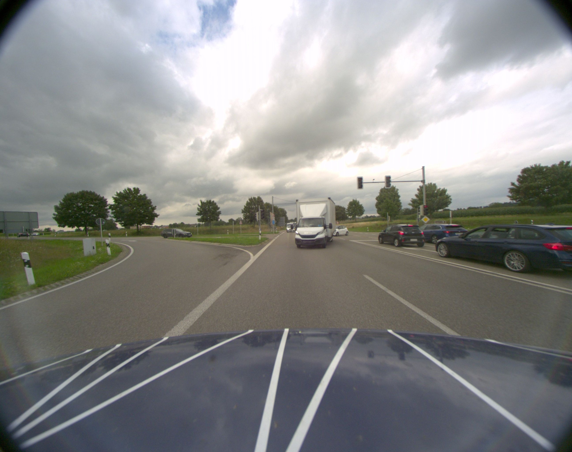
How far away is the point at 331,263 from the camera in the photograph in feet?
28.5

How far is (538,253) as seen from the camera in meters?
5.43

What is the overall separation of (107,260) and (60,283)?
4.62 metres

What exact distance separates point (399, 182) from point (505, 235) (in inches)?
647

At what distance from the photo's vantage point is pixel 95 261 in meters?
10.3

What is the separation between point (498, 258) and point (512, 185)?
5616cm

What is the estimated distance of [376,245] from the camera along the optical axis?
14911 mm

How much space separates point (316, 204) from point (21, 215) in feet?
124

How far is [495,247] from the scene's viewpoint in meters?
6.52

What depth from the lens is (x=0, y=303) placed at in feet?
16.3

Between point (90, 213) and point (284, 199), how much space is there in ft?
162

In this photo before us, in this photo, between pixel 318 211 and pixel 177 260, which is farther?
pixel 318 211

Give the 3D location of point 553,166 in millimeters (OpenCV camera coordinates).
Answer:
(49802, -11586, 37542)

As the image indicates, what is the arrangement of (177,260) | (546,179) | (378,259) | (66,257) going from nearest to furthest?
(378,259) < (177,260) < (66,257) < (546,179)

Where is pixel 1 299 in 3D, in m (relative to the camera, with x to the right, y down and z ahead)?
(-7.23, 1.80, 5.08)

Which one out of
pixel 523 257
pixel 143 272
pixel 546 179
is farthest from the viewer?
pixel 546 179

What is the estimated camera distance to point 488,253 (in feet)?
22.1

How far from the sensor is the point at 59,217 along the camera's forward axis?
46836 mm

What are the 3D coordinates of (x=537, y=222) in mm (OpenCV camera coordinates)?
(44010, -1003, 35367)

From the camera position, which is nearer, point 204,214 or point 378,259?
point 378,259

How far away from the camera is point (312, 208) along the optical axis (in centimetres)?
1542

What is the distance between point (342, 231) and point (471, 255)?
67.1 ft

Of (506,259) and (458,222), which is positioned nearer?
(506,259)
